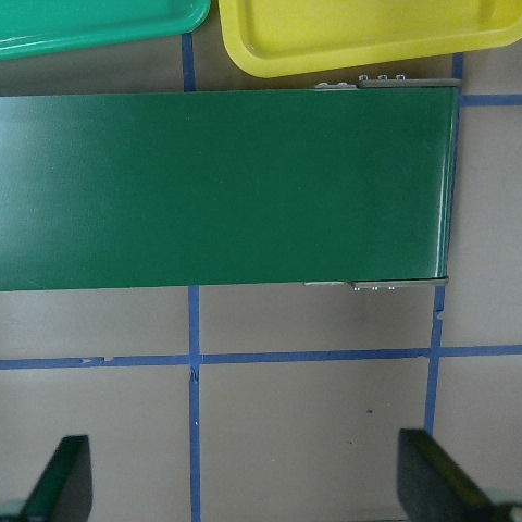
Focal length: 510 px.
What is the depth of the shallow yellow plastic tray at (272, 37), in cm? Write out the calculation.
Real span ~ 24.3 cm
Edges: (223, 38), (519, 38)
Span in the image = 519 - 223 = 296 px
Distance from the camera = focal length * real span / span in the image = 510 * 24.3 / 296 = 41.9 cm
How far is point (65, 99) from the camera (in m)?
0.378
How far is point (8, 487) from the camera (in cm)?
52.2
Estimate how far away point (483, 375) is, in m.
0.507
